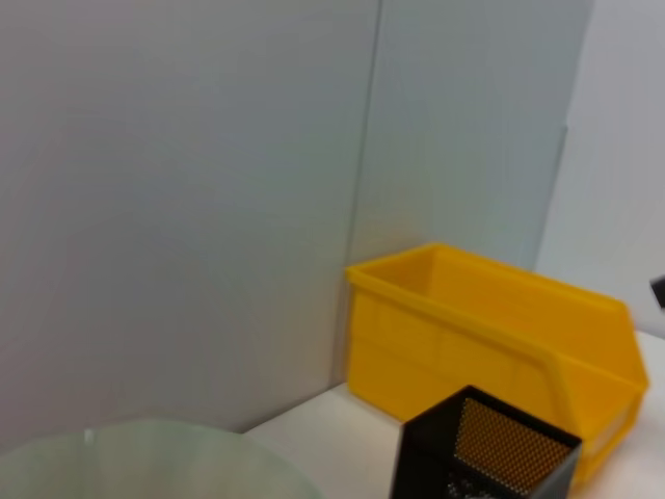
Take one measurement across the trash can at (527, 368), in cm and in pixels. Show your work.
Physical span ≈ 24.6 cm
Opposite edges: (350, 297), (638, 413)
Span in pixels = sqrt((638 - 350)^2 + (413 - 297)^2) = 310 px
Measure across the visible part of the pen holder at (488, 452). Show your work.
Physical span ≈ 9.8 cm
Opposite edges: (400, 442), (581, 442)
Span in pixels = 581 - 400 = 181 px
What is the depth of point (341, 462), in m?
0.472
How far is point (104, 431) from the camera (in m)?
0.391
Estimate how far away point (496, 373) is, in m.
0.452
